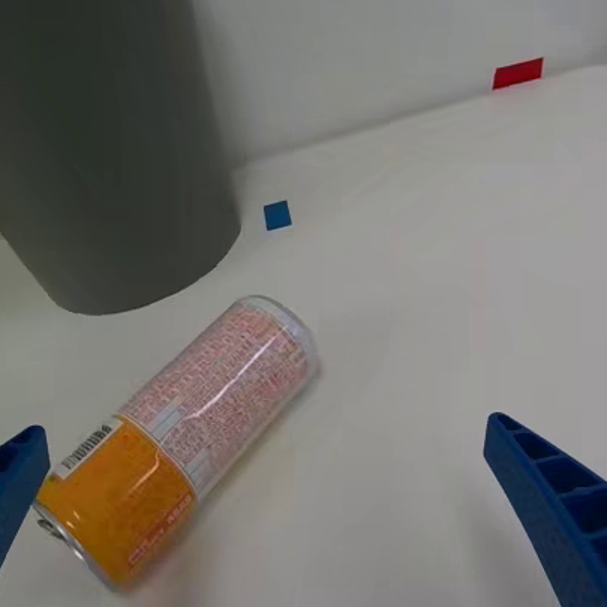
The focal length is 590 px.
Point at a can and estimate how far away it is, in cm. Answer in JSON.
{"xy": [182, 438], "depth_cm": 23.6}
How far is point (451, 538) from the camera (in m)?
0.221
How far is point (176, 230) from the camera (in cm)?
37.7
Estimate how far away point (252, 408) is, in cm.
25.5
